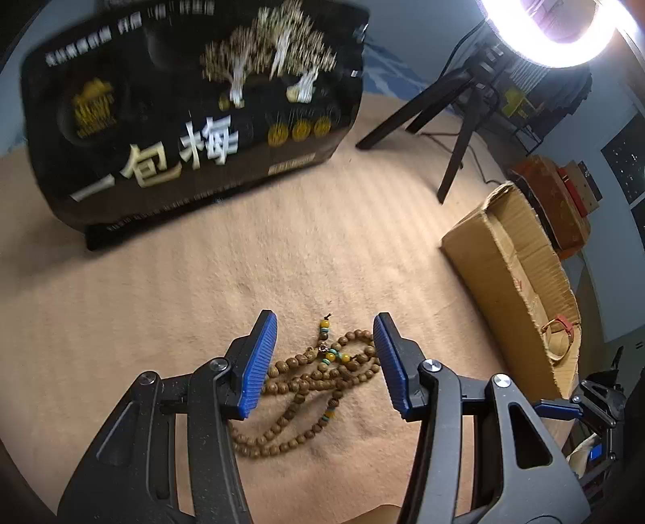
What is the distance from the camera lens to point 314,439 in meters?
0.129

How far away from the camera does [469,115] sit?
206 mm

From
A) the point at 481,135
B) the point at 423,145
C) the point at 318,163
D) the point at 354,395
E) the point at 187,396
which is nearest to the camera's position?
the point at 187,396

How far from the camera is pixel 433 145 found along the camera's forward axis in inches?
13.44

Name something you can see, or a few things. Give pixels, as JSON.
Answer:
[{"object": "heaped wooden bead necklace", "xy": [311, 387]}]

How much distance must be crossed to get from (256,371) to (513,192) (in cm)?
37.1

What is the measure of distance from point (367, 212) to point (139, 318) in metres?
0.205

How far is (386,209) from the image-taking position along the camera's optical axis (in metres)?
0.235

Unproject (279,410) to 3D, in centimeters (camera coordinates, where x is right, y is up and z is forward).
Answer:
(-2.7, -9.7, 13.2)

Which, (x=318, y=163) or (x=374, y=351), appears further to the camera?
(x=318, y=163)

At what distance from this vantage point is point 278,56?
0.381 ft

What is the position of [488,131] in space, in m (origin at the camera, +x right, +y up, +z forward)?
(1.437, 1.067, 1.607)

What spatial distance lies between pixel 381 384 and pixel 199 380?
136mm

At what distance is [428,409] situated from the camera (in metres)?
0.061

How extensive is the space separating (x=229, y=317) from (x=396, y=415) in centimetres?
14.0

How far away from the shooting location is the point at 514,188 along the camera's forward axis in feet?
0.862

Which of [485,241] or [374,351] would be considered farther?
[485,241]

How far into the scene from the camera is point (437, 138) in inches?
14.08
